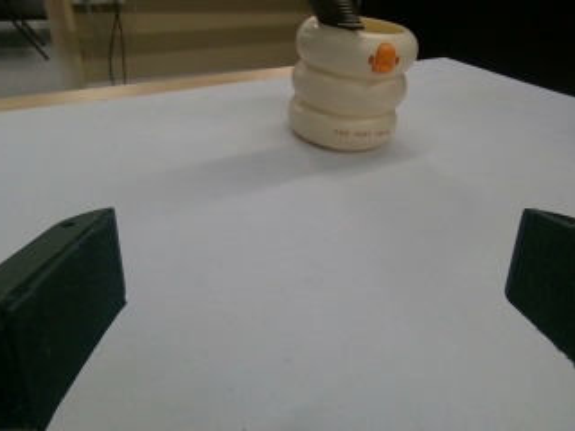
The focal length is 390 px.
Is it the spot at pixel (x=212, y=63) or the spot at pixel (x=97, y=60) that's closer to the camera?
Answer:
spot at pixel (x=97, y=60)
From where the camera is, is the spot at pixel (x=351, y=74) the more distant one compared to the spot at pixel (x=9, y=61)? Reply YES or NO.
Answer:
NO
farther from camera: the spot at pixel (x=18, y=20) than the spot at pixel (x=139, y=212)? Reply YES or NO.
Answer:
YES
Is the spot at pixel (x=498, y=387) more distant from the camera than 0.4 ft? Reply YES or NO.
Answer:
YES
